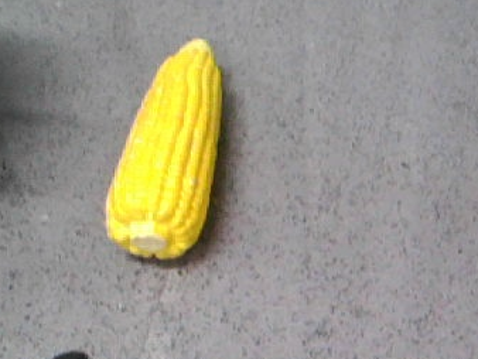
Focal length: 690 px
I'd like to know the width of the corn. I need it in meters. Round it.
0.05 m or so.
What depth would a depth sensor at the camera report for the corn? I need it in meters. Round it.
It's 0.35 m away.
